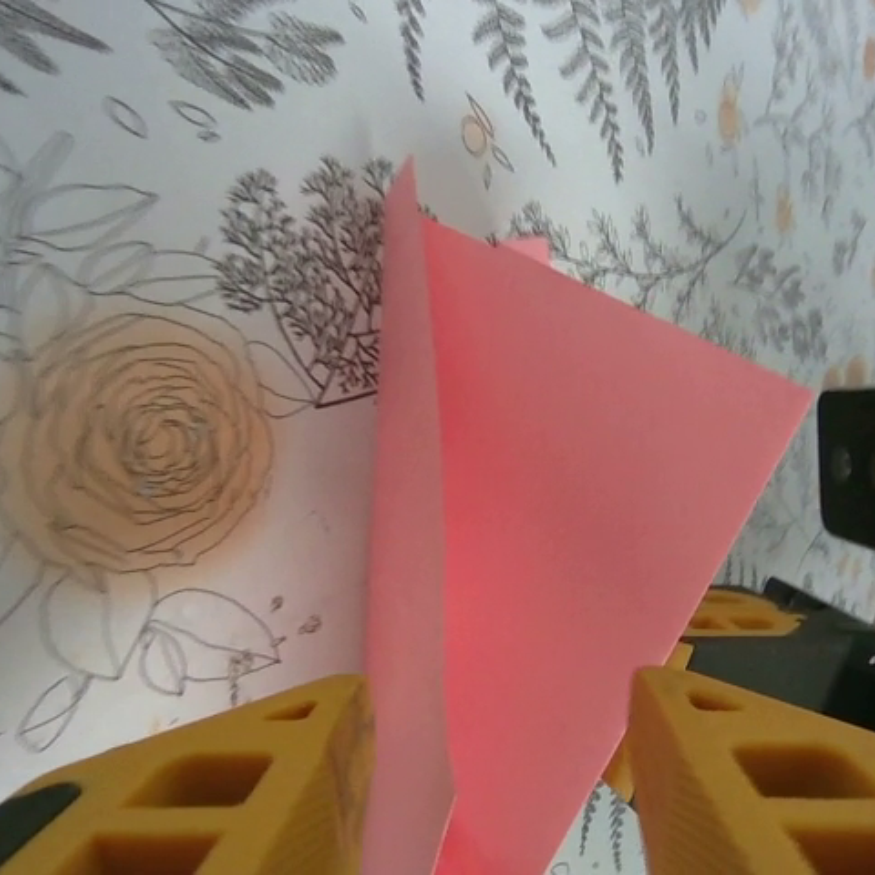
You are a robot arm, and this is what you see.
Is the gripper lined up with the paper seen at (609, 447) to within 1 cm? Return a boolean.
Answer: false
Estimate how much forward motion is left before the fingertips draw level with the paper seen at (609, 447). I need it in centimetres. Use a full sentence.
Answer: Only counting the approach direction, the paper seen at (609, 447) is forward of the fingertip plane by 4.1 cm.
